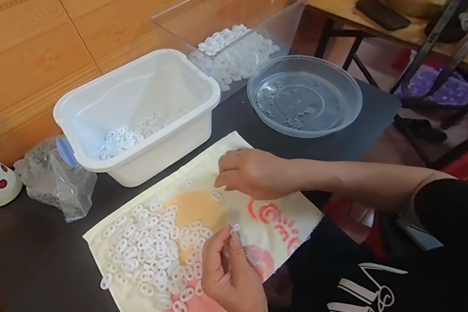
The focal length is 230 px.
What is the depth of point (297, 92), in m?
0.504
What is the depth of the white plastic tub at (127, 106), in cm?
43.7
